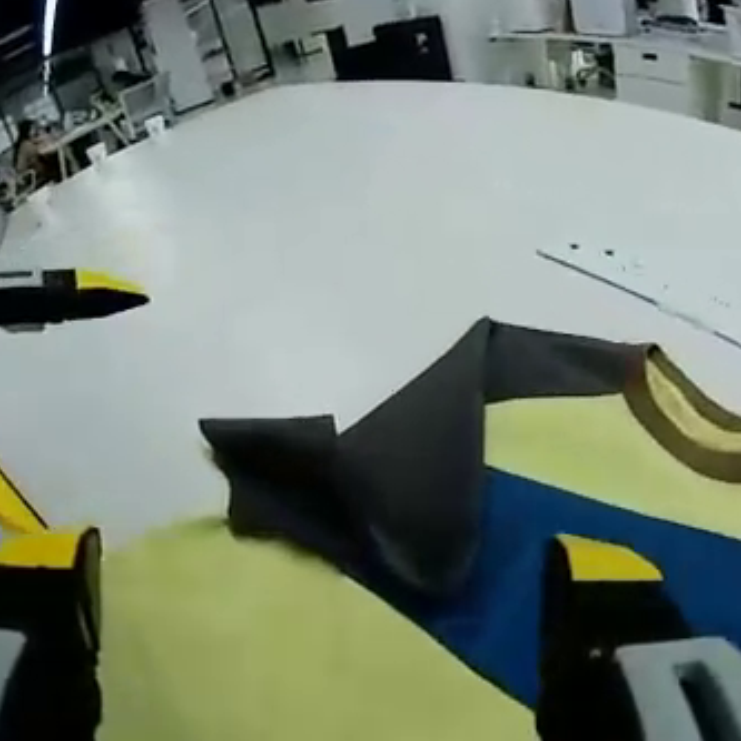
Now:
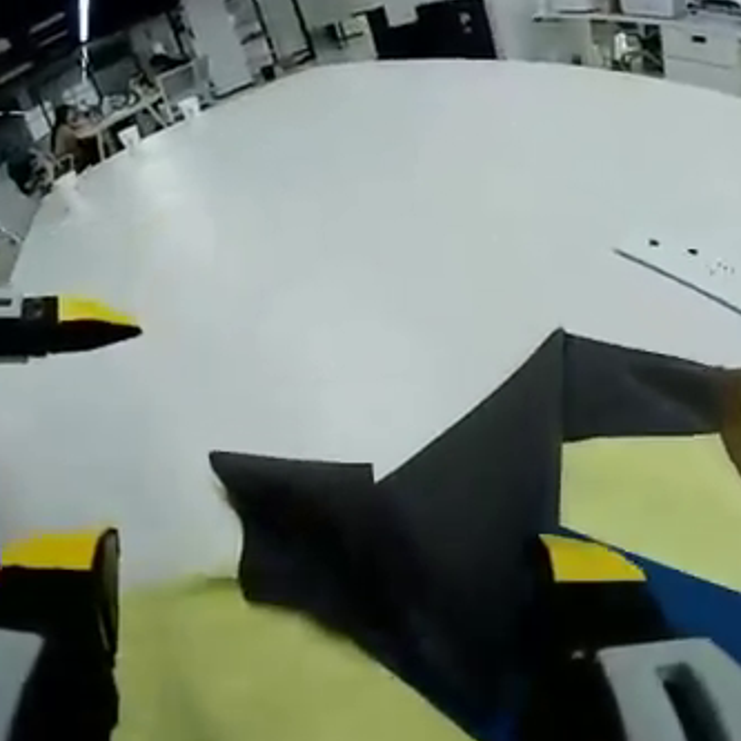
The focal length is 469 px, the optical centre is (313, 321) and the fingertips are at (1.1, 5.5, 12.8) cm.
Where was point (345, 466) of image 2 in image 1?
[311, 419]
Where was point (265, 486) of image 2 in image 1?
[249, 442]
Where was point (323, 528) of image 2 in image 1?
[297, 471]
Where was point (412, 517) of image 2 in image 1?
[370, 457]
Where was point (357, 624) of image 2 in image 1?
[326, 544]
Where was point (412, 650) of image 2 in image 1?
[374, 562]
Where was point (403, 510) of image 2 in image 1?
[362, 452]
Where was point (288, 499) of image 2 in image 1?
[267, 451]
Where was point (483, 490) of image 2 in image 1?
[424, 438]
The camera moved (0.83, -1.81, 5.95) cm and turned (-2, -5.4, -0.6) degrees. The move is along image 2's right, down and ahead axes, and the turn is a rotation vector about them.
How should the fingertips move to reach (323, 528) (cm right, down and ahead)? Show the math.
In image 1: (297, 471)
Lens distortion: too large to triangulate
Depth by eye ≈ 18.3 cm
Right of the camera ≈ 0.4 cm
Down from the camera ≈ 8.7 cm
From the fingertips = (right, down, depth) - fingertips = (0.4, 8.7, 18.3) - (1.1, 5.5, 12.8) = (-0.7, 3.2, 5.5) cm
Between the fingers? no
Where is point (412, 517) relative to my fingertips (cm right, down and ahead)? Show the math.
In image 1: (370, 457)
Lens distortion: too large to triangulate
Depth by eye ≈ 19.6 cm
Right of the camera ≈ 4.5 cm
Down from the camera ≈ 8.9 cm
From the fingertips = (right, down, depth) - fingertips = (4.5, 8.9, 19.6) - (1.1, 5.5, 12.8) = (3.4, 3.4, 6.8) cm
Between the fingers? no
